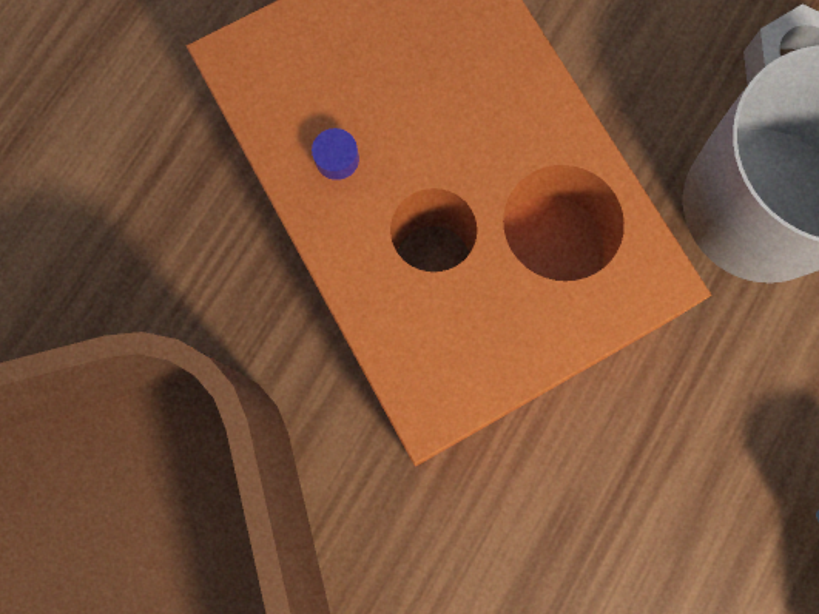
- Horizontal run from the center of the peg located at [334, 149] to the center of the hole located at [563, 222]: 73 mm
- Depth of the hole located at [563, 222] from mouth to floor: 31 mm
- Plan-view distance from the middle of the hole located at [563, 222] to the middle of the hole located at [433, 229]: 40 mm
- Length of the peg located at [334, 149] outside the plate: 8 mm
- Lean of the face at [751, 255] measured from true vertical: 3 deg
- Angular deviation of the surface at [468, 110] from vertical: 90 deg
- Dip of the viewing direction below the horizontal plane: 79 deg
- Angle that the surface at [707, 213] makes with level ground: 87 deg
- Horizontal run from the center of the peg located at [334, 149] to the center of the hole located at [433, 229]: 38 mm
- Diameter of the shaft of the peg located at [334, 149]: 14 mm
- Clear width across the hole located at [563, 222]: 37 mm
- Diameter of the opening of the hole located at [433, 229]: 27 mm
